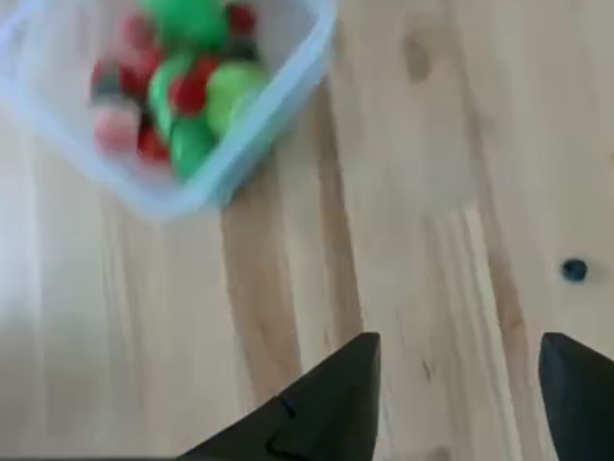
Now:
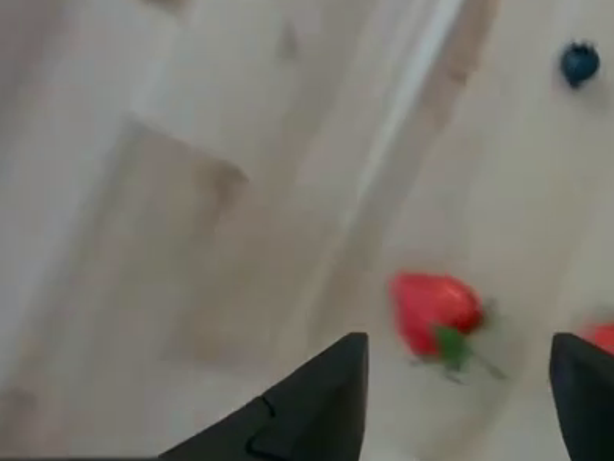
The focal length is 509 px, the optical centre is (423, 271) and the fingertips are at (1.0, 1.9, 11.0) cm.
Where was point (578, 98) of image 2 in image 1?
[588, 285]
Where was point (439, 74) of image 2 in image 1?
[505, 329]
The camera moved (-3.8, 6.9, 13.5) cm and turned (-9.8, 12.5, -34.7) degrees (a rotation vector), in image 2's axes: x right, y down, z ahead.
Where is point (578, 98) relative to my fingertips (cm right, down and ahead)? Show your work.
Same point in image 1: (588, 285)
Lens distortion: small
Without the rotation = (588, 285) rotated by (9.8, -12.5, 34.7) degrees = (467, 259)
Parallax in y = 259 − 98 = 161 px
Pixels from centre = 259 − 271 = -12 px
Depth = (focal length × move down − pixels from centre × move ahead) ÷ parallax = (509 × 6.9 − (-12) × 13.5) ÷ 161 = (3512.1 − (-162)) ÷ 161 = 3674.1 ÷ 161 = 22.8 cm
Right of the camera = (x − centre x) × depth ÷ focal length = (578 − 423) × 22.8 ÷ 509 = 6.9 cm
Down from the camera = (y − centre y) × depth ÷ focal length = (98 − 271) × 22.8 ÷ 509 = -7.7 cm
From the fingertips = (right, down, depth) − fingertips = (6.9, -7.7, 22.8) − (1.0, 1.9, 11.0) = (5.9, -9.6, 11.8) cm
Is that point where the fingertips would close? no
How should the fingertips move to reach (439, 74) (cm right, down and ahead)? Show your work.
Same point in image 1: (505, 329)
Lens distortion: small
Without the rotation = (505, 329) rotated by (9.8, -12.5, 34.7) degrees = (378, 250)
Parallax in y = 250 − 74 = 176 px
Pixels from centre = 250 − 271 = -21 px
Depth = (focal length × move down − pixels from centre × move ahead) ÷ parallax = (509 × 6.9 − (-21) × 13.5) ÷ 176 = (3512.1 − (-283.5)) ÷ 176 = 3795.6 ÷ 176 = 21.6 cm
Right of the camera = (x − centre x) × depth ÷ focal length = (439 − 423) × 21.6 ÷ 509 = 0.7 cm
Down from the camera = (y − centre y) × depth ÷ focal length = (74 − 271) × 21.6 ÷ 509 = -8.4 cm
From the fingertips = (right, down, depth) − fingertips = (0.7, -8.4, 21.6) − (1.0, 1.9, 11.0) = (-0.3, -10.3, 10.6) cm
Is that point where the fingertips would close? no
